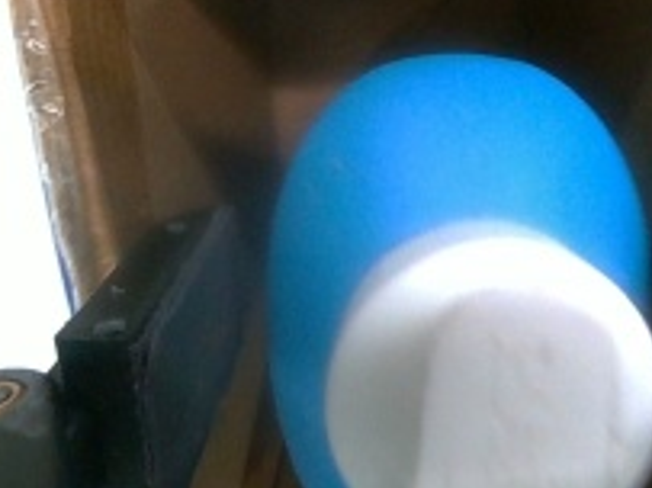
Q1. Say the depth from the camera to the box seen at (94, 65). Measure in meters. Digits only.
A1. 0.101

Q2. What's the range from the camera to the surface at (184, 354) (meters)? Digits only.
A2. 0.079

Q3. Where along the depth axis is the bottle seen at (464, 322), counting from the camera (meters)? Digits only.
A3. 0.059

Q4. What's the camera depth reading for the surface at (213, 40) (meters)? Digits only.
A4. 0.170

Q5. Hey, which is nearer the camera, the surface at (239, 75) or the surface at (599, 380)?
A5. surface at (599, 380)

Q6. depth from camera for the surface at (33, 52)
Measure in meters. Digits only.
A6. 0.090

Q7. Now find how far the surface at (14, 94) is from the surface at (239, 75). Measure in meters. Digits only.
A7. 0.116

